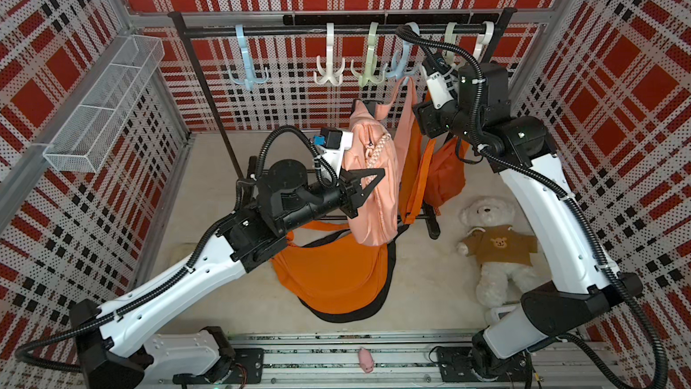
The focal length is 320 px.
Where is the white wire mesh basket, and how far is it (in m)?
(134, 66), 0.812 m
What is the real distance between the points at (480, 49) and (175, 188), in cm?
98.7
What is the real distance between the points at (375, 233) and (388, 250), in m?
0.261
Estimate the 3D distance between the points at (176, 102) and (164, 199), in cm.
34.7
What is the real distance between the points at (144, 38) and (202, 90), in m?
0.341
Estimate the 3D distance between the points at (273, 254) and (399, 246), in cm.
54.5
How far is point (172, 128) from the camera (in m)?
1.201
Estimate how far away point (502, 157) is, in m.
0.455
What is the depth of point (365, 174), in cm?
55.3
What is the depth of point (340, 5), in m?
0.907
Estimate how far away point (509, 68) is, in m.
1.069
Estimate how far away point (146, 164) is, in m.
1.032
